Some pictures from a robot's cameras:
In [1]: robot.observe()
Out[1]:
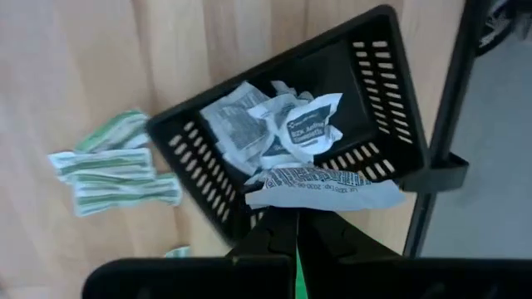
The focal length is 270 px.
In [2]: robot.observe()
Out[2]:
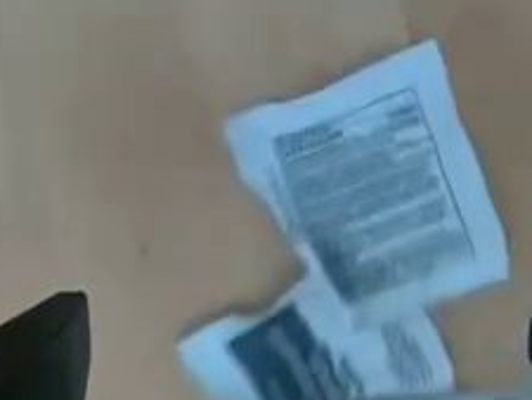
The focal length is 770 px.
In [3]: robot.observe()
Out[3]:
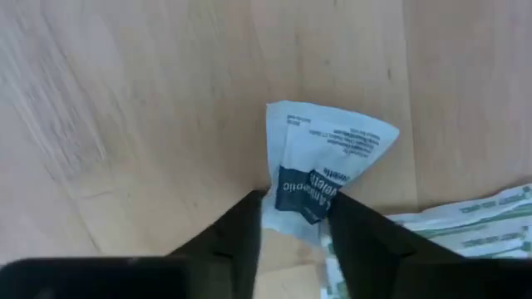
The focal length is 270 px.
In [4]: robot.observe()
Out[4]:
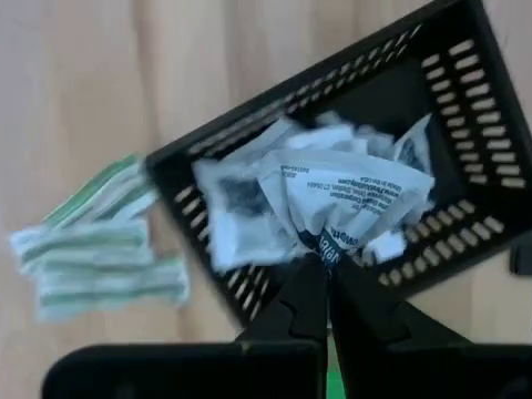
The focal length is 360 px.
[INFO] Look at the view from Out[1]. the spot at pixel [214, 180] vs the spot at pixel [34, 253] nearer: The spot at pixel [214, 180].
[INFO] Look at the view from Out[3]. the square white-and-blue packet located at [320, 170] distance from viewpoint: 97 millimeters.
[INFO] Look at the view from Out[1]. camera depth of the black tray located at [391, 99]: 175 millimeters.
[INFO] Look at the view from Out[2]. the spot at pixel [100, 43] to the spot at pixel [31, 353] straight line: 96 millimeters.
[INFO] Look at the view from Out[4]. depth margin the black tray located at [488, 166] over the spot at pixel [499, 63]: 32 millimeters.
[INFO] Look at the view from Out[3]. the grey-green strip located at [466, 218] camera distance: 106 millimeters.
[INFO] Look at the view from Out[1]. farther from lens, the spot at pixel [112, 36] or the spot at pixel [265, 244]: The spot at pixel [112, 36].
